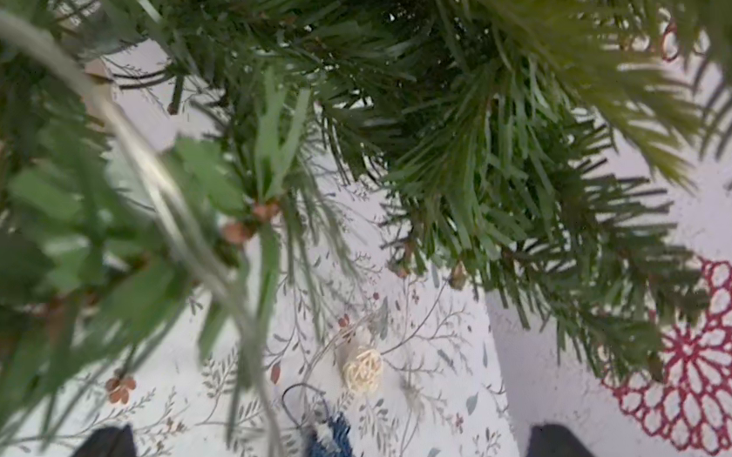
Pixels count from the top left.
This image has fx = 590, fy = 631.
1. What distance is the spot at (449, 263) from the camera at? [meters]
0.17m
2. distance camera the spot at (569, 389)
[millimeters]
666mm
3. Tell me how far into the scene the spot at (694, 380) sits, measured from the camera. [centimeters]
60cm
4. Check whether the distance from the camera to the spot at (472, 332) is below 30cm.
no
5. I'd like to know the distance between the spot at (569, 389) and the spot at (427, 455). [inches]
11in
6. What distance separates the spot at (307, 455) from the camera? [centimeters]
35cm
